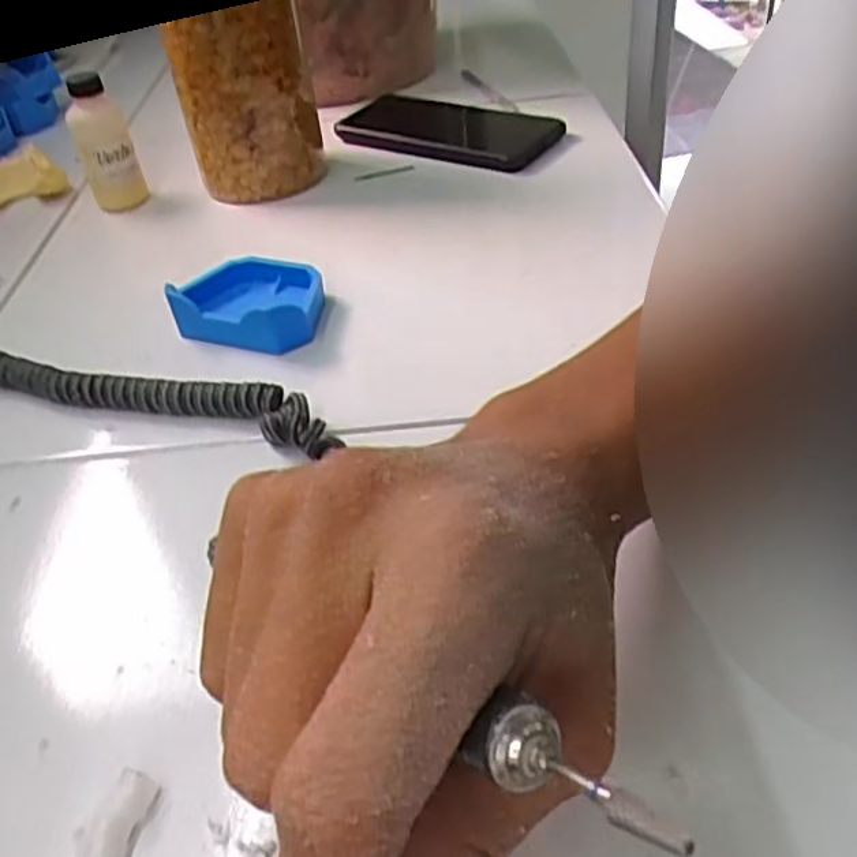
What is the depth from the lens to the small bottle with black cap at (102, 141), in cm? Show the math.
Edges: (78, 71), (128, 210)
Actual size across the line of sight ≈ 9.9 cm
Apparent size = √((128 − 78)² + (210 − 71)²) = 148 px
Focal length ≈ 800 px
Distance = focal length × actual size ÷ apparent size = 800 × 9.9 ÷ 148 = 53.5 cm
